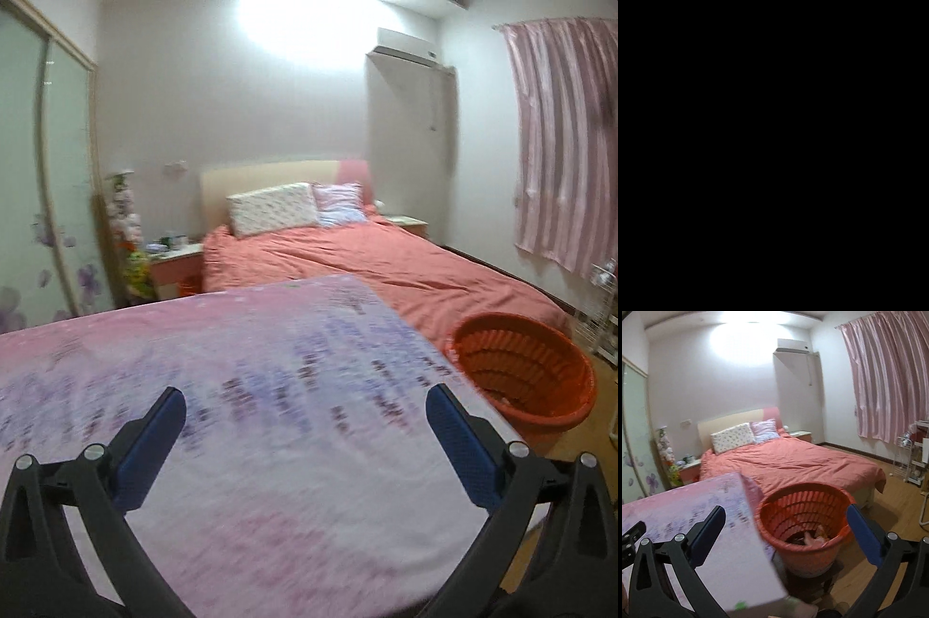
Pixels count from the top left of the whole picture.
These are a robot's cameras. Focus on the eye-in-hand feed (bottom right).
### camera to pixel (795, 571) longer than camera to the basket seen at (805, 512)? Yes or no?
No

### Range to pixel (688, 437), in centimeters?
209.9 centimeters

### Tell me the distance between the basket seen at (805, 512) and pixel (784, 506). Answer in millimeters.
89 millimeters

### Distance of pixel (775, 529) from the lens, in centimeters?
44.5 centimeters

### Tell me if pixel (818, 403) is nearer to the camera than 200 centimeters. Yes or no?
No

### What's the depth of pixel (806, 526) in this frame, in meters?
0.523 meters

